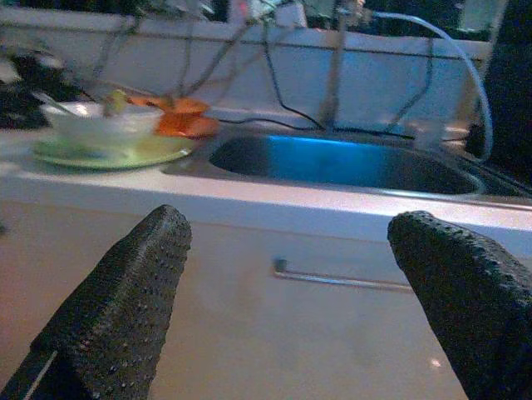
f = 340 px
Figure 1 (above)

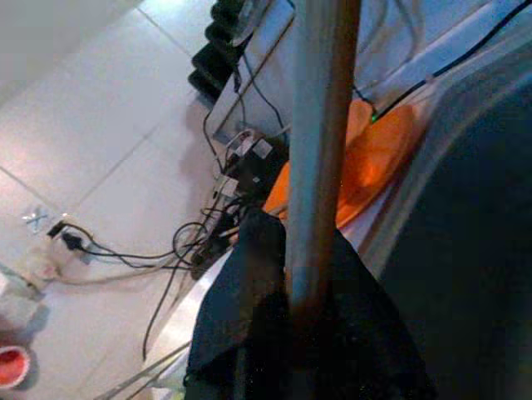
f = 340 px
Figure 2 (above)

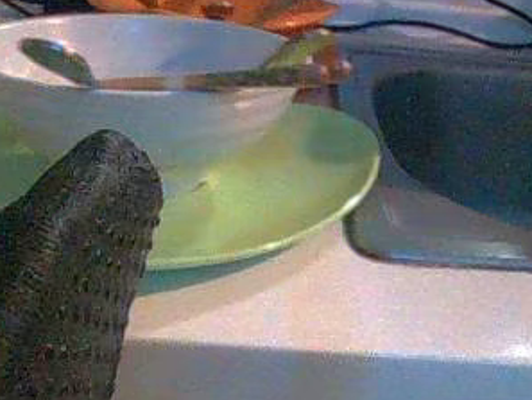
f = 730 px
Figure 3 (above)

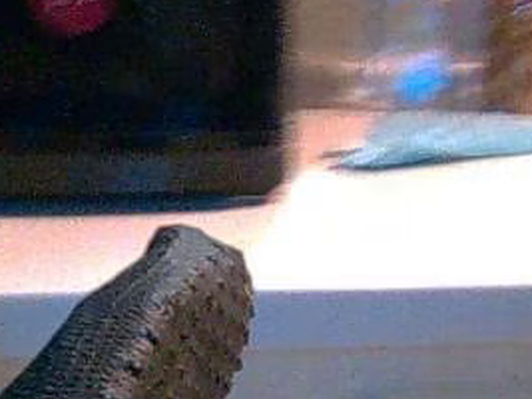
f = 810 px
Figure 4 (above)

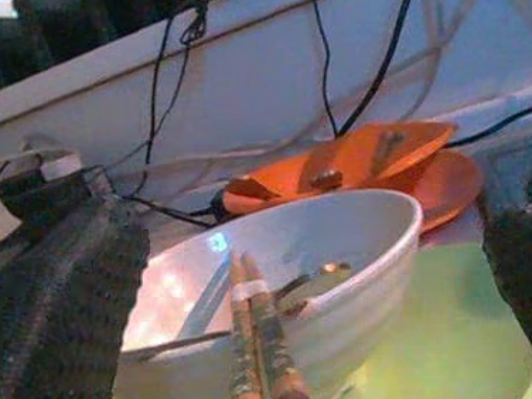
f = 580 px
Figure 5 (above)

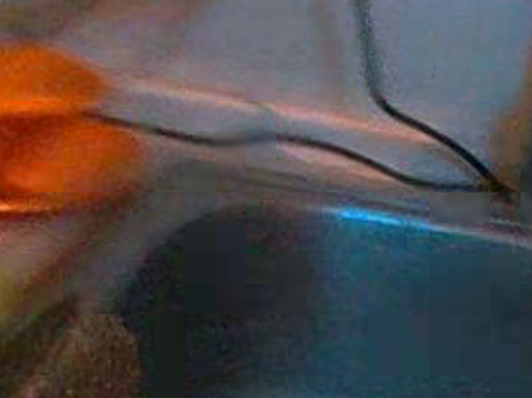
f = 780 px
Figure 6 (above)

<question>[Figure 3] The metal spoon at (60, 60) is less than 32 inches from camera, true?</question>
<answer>yes</answer>
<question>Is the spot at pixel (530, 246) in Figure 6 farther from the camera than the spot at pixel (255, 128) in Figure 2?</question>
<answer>no</answer>
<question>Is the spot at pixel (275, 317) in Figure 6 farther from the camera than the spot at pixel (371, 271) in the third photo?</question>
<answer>yes</answer>
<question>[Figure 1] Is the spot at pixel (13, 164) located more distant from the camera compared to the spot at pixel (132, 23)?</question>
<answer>no</answer>
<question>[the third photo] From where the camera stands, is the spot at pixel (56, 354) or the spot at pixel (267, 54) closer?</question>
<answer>the spot at pixel (56, 354)</answer>
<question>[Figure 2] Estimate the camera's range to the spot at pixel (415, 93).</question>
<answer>roughly 17.1 inches</answer>
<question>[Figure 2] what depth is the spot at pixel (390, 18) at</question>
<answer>roughly 15.8 inches</answer>
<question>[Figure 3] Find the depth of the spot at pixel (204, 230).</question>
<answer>roughly 12.8 inches</answer>
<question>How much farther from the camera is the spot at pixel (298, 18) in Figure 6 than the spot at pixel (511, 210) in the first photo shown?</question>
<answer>6.1 inches</answer>
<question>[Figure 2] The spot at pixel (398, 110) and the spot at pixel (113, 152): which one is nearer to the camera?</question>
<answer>the spot at pixel (398, 110)</answer>
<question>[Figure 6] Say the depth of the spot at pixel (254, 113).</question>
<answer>roughly 23.6 inches</answer>
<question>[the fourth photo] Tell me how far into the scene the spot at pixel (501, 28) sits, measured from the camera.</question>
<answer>roughly 30.6 inches</answer>
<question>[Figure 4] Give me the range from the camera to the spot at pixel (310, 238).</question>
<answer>roughly 18.4 inches</answer>
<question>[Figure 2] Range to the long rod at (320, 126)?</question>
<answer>roughly 2.2 inches</answer>
